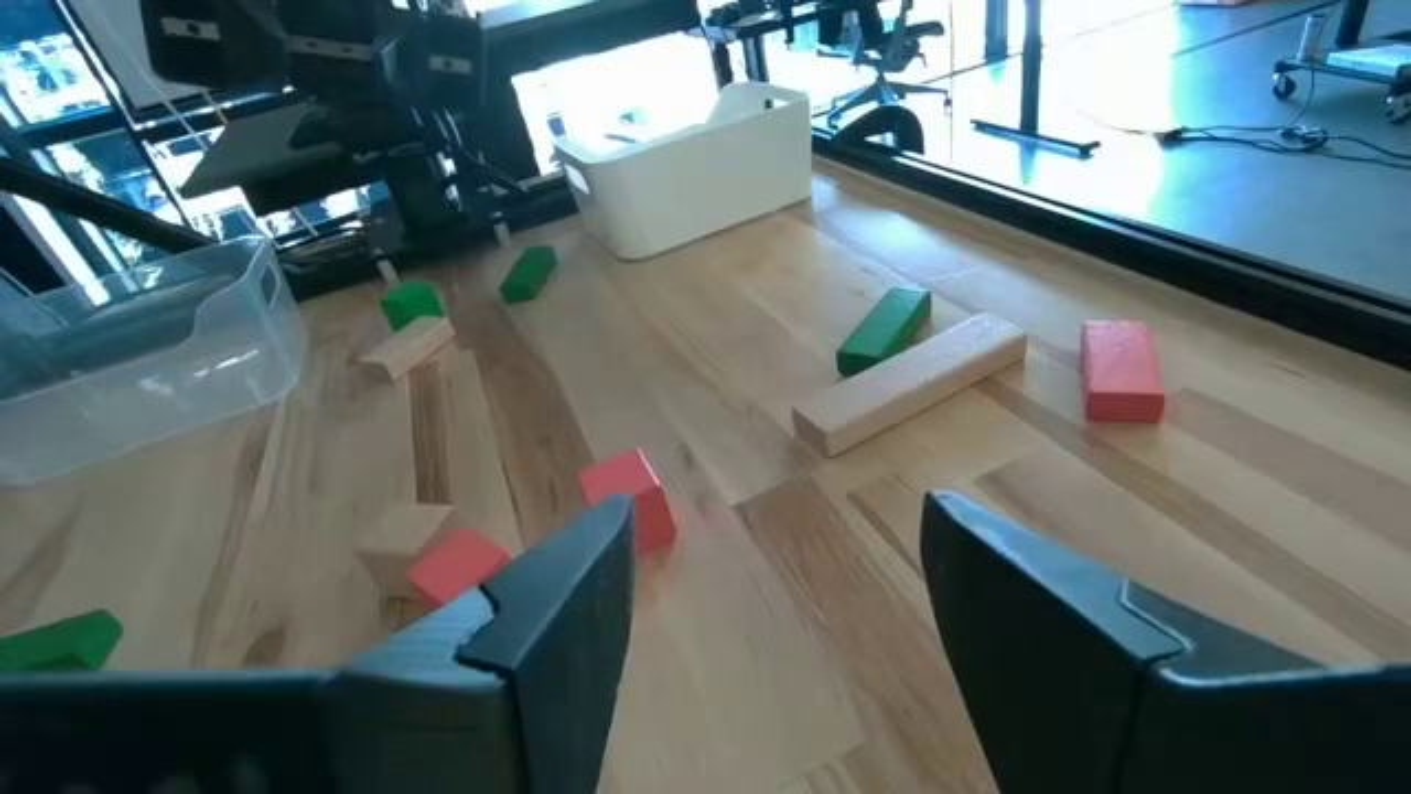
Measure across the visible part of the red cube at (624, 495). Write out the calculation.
Real size ~ 4.2 cm
Endpoints: (606, 459), (651, 549)
Size in the image = sqrt((651 - 606)**2 + (549 - 459)**2) = 101 px
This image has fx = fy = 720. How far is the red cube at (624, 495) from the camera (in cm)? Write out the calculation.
Depth = focal length * real size / size in the image = 720 * 4.2 / 101 = 29.9 cm
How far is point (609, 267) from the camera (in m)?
0.568
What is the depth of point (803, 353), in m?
0.405
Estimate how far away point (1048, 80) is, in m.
3.663
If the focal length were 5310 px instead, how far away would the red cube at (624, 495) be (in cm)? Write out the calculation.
Depth = focal length * real size / size in the image = 5310 * 4.2 / 101 = 220.8 cm
